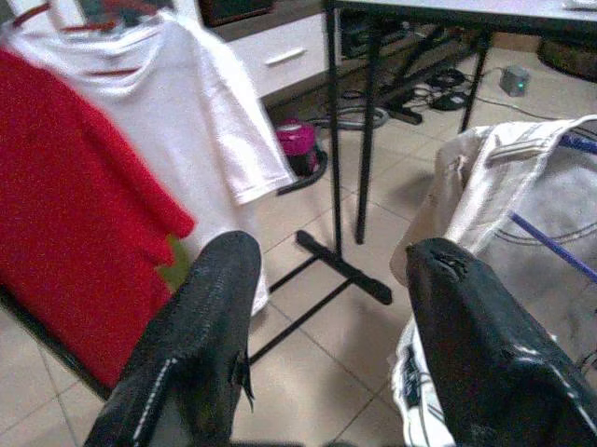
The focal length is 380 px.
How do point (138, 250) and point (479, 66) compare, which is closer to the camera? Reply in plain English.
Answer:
Of point (138, 250) and point (479, 66), the shallower in depth is point (138, 250).
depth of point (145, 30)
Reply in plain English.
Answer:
From the lens, point (145, 30) is about 0.460 m away.
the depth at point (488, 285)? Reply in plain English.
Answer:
Point (488, 285) has a depth from the camera of 0.071 m.
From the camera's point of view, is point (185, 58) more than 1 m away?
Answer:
No.
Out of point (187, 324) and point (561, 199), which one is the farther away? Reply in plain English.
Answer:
For point (187, 324) versus point (561, 199), the deeper object is point (561, 199).
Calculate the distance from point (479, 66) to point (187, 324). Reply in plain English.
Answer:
The distance from point (479, 66) to point (187, 324) is 1.364 m.
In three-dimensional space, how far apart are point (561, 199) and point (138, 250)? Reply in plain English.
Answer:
Between point (561, 199) and point (138, 250), the distance is 0.468 m.
